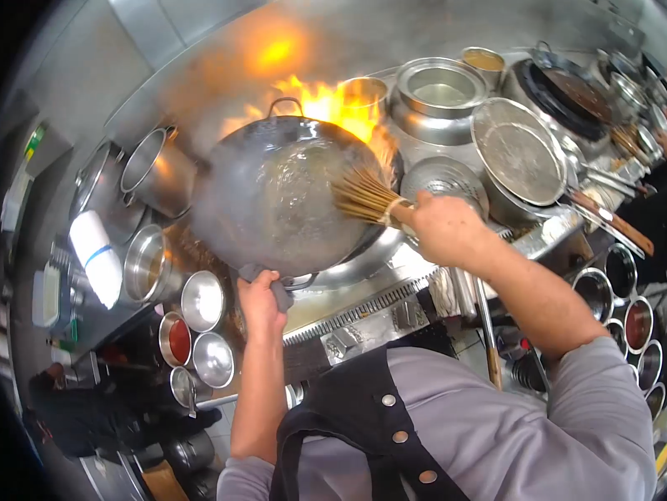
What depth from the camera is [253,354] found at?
0.344 m

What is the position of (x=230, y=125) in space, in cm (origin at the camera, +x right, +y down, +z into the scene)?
(-28.3, -32.2, 58.2)

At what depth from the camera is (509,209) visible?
1.898 ft

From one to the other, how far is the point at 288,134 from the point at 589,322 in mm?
730

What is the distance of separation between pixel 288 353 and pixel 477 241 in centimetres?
53.3

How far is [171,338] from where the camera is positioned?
664 millimetres

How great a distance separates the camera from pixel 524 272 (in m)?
0.236

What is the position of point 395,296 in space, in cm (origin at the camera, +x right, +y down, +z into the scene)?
(15.5, 11.8, 63.2)

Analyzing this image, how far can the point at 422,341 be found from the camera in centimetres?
122.4

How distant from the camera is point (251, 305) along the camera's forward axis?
369 millimetres

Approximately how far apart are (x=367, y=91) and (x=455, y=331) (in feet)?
3.851

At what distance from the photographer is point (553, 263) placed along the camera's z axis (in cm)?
148.1

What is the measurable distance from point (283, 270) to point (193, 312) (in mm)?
381

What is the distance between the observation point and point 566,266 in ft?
3.982

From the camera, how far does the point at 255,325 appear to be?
0.355 metres

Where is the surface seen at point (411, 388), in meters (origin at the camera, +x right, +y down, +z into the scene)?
(0.083, 0.157, 0.250)

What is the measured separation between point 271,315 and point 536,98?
103.3cm

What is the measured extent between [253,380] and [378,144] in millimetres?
564
